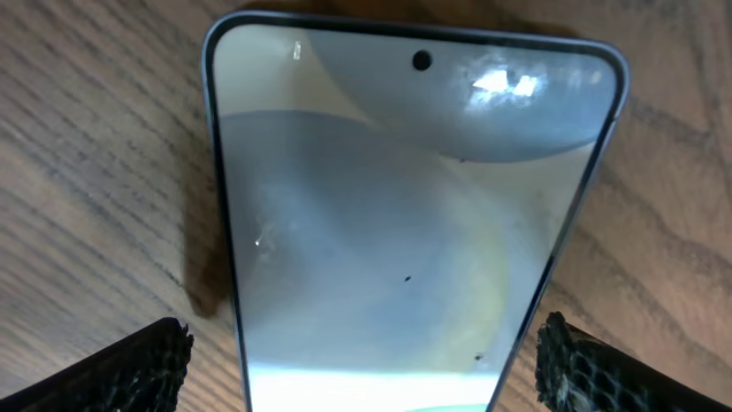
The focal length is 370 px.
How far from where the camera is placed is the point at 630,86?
0.08 metres

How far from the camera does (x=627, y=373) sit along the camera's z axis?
0.07 meters

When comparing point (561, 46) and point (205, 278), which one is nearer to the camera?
point (561, 46)

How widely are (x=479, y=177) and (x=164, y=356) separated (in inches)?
3.30

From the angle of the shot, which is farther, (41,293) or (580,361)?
(41,293)

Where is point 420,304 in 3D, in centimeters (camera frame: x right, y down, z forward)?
(1.5, 2.7, 10.1)

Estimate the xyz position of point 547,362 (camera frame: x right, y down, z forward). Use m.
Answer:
(0.045, 0.039, 0.092)

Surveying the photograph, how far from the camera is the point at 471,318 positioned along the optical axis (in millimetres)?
105

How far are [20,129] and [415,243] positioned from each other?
92 millimetres

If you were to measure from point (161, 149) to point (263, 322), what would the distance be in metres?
0.05

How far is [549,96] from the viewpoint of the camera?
75 millimetres

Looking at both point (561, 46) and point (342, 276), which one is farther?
point (342, 276)

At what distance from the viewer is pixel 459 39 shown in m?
0.07

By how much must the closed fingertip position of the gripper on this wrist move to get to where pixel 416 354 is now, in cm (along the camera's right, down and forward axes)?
(1.6, 1.0, 1.5)

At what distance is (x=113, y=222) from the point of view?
0.09 meters

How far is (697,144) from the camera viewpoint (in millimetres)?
86

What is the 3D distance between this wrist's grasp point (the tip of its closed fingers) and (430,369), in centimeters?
3.2

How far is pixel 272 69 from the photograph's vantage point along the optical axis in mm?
71

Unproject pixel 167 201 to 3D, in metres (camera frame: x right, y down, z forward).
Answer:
(-0.048, -0.001, 0.089)

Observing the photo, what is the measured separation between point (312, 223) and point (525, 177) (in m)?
0.05

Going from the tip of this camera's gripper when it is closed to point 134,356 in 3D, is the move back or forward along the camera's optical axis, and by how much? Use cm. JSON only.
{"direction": "back", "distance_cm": 1.9}

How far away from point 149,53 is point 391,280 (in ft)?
0.24

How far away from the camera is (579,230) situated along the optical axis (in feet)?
0.32

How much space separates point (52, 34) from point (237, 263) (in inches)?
2.35

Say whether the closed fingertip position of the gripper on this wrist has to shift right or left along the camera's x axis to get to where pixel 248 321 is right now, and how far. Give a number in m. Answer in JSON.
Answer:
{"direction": "left", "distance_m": 0.032}
